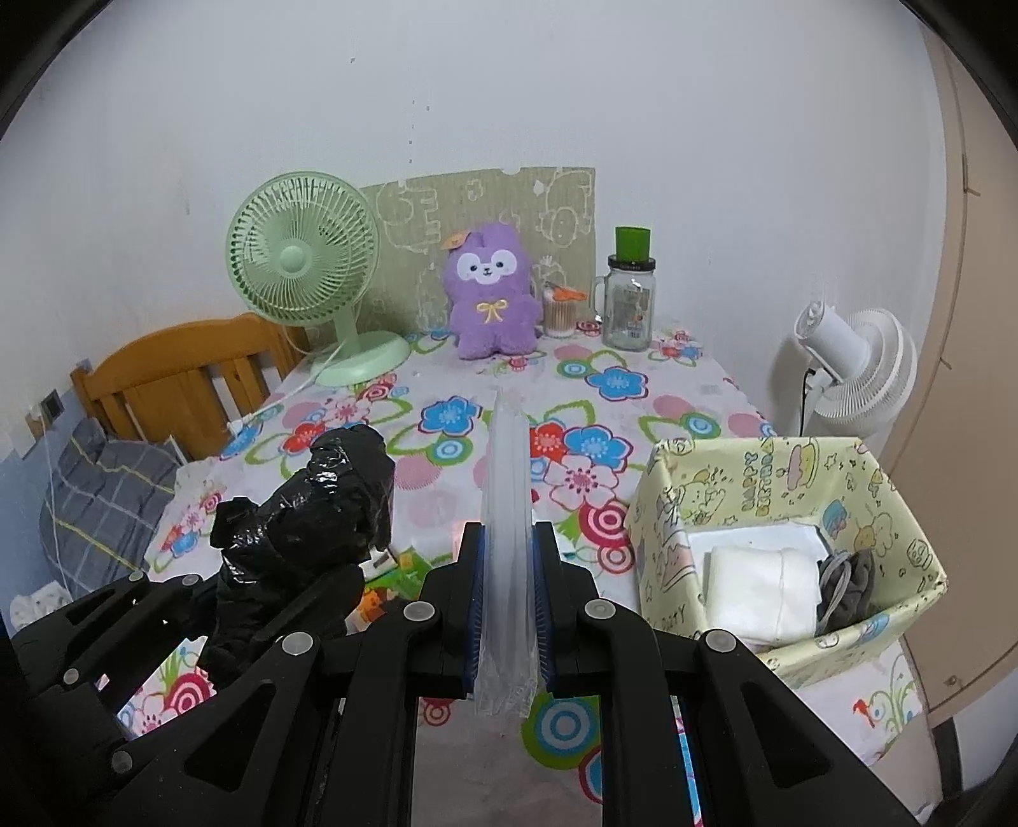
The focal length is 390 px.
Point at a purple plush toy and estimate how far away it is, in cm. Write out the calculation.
Location: (485, 280)
Edge pixels: (449, 297), (530, 285)
Apparent span = sqrt((530 - 449)^2 + (297 - 285)^2) = 82 px
Real span ≈ 12.3 cm
Depth = focal length * real span / apparent span = 390 * 12.3 / 82 = 58.5 cm
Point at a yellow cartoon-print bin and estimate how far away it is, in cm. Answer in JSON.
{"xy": [828, 483], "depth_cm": 24.0}
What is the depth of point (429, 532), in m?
0.322
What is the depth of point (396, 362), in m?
0.589
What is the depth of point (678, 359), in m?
0.545
